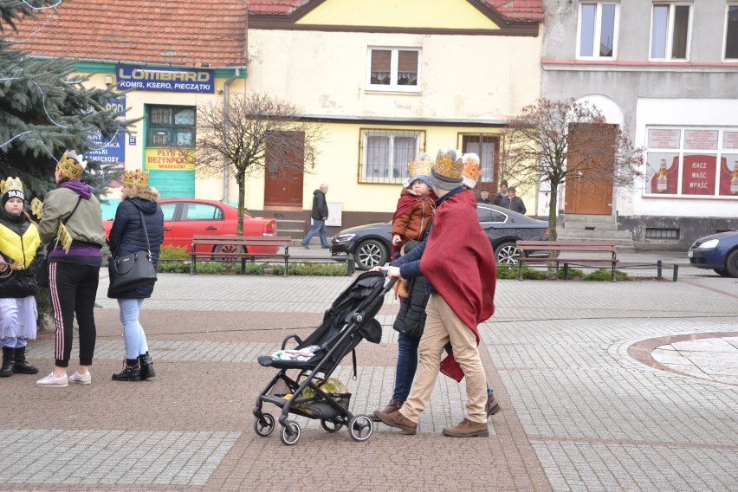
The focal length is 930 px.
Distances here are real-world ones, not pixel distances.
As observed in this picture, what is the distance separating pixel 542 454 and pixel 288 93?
74.9 feet

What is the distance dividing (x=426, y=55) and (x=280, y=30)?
14.5 feet

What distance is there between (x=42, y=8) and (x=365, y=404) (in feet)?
18.5

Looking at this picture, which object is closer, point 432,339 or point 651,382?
point 432,339

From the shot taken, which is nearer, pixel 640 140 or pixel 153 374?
pixel 153 374

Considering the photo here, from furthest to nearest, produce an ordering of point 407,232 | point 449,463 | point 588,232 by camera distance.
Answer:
point 588,232, point 407,232, point 449,463

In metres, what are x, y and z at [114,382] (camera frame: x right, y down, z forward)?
(-2.23, 1.19, 8.14)

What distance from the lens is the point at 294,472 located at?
18.2 ft

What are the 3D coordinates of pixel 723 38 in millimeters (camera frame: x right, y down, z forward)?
(10422, -6095, 27328)

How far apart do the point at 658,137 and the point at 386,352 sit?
66.0 ft

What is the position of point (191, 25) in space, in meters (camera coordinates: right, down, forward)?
(-5.44, -6.77, 28.58)

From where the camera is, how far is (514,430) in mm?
6719

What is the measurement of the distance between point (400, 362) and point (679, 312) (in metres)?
7.70

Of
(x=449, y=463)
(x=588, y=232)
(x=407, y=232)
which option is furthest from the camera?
(x=588, y=232)

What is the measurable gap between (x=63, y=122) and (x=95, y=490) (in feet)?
17.1

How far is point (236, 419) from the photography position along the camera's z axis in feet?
22.5

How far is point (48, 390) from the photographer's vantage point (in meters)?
7.77

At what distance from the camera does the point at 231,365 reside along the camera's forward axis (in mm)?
8938

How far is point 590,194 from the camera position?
91.9 feet

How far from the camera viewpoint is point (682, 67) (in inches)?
1074

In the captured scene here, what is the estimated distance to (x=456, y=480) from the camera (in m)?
5.47

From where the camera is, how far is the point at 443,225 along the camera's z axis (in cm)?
641

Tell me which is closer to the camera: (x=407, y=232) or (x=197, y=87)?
(x=407, y=232)
